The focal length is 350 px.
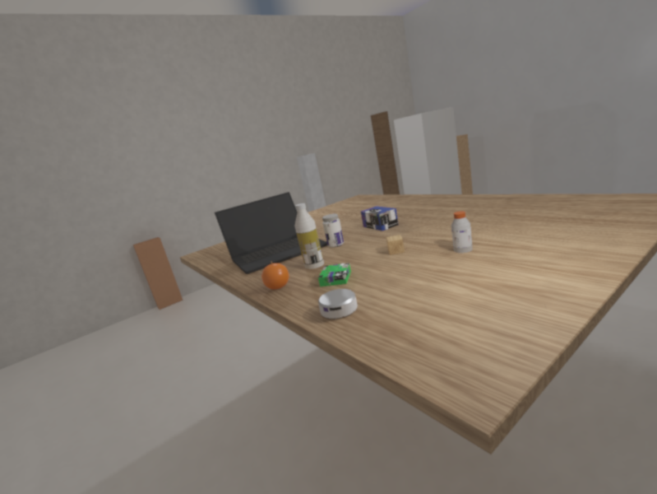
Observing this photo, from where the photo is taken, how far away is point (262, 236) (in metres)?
1.408

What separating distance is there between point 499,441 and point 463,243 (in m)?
0.595

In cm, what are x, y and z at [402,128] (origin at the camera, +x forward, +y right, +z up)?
(240.0, 51.1, 82.5)

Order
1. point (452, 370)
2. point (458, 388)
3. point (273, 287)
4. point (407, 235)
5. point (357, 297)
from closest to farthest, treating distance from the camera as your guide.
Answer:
point (458, 388) < point (452, 370) < point (357, 297) < point (273, 287) < point (407, 235)

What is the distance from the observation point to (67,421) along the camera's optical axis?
1.924 meters

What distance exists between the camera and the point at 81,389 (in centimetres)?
221.6

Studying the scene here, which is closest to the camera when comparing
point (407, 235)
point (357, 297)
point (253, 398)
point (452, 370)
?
point (452, 370)

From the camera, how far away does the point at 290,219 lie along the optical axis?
57.68 inches

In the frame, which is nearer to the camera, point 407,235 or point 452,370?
point 452,370

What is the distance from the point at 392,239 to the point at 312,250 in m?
0.249

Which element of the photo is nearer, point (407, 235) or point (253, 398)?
point (407, 235)

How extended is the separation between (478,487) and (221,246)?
4.485 ft

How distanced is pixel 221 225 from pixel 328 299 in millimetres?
752

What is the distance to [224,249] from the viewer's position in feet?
5.183

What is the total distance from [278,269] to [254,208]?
540 mm

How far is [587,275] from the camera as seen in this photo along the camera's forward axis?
0.708 m

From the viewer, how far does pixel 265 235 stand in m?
1.413

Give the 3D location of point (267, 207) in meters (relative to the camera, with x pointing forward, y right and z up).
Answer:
(1.442, -0.255, 0.166)

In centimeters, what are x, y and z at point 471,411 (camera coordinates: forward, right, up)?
(45.0, 18.6, -21.4)

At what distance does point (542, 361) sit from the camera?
0.508 m

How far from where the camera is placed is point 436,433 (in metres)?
1.360

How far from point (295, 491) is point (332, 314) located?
0.904m

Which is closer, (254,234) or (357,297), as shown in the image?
(357,297)
